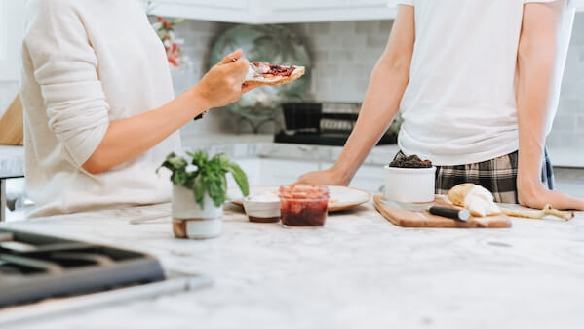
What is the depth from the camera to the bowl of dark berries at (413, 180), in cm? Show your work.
Edge pixels: (385, 177), (435, 177)
True span across the view ≈ 10.2 cm
Span in pixels = 435 - 385 = 50 px
Focal length ≈ 830 px
Depth = focal length * true span / span in pixels = 830 * 10.2 / 50 = 169.3 cm
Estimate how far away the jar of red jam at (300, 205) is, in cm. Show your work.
Edge pixels: (280, 202), (328, 202)
True span across the view ≈ 8.6 cm
Span in pixels = 328 - 280 = 48 px
Depth = focal length * true span / span in pixels = 830 * 8.6 / 48 = 148.7 cm
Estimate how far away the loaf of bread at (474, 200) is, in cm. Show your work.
Edge pixels: (452, 187), (500, 213)
True span across the view ≈ 10.3 cm
Span in pixels = sqrt((500 - 452)^2 + (213 - 187)^2) = 55 px
Depth = focal length * true span / span in pixels = 830 * 10.3 / 55 = 155.4 cm
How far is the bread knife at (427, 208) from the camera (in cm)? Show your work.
Edge pixels: (383, 200), (470, 217)
True span across the view ≈ 16.3 cm
Span in pixels = sqrt((470 - 383)^2 + (217 - 200)^2) = 89 px
Depth = focal length * true span / span in pixels = 830 * 16.3 / 89 = 152.0 cm
